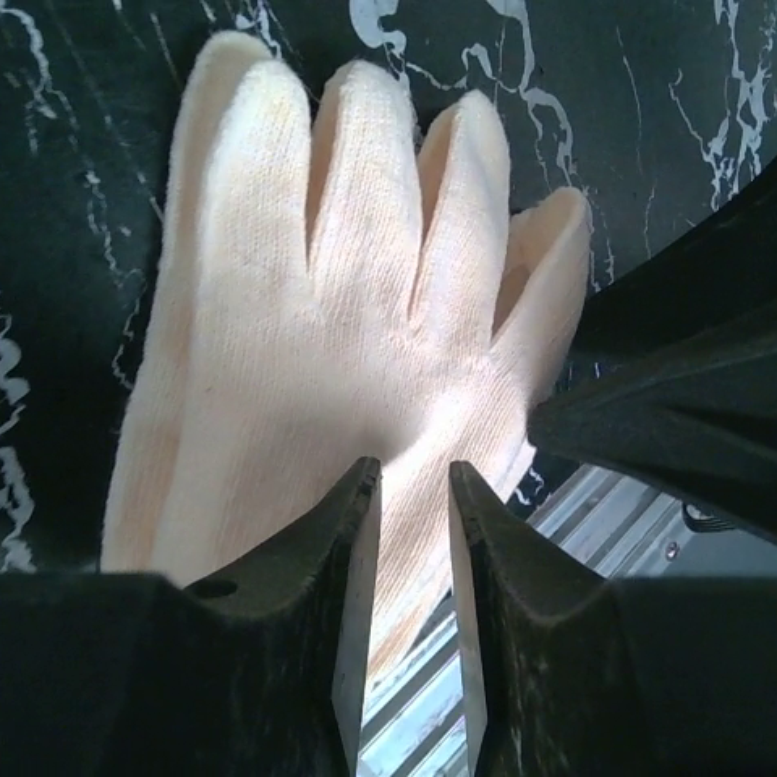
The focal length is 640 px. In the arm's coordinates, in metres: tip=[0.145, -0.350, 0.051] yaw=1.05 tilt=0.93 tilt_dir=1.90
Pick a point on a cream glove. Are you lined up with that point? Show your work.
Cream glove: at (373, 316)
Spot straight below the gripper: (372, 457)
Offset right in the image ≈ 0.004 m
Offset up in the image ≈ 0.036 m
Image right, in the arm's axes = (cos(yaw), sin(yaw)) = (cos(1.05), sin(1.05)) = (0.498, 0.867)
Image up, in the arm's axes = (-sin(yaw), cos(yaw)) = (-0.867, 0.498)
Move = offset right * image right + offset up * image up = 0.004 * (0.498, 0.867) + 0.036 * (-0.867, 0.498) = (-0.029, 0.021) m
Goal = tip + move = (0.145, -0.350) + (-0.029, 0.021) = (0.116, -0.329) m
Distance to move = sqrt((-0.029)^2 + 0.021^2) = 0.036 m
Lined up (within 0.02 m)? 0.036 >= 0.02, so no
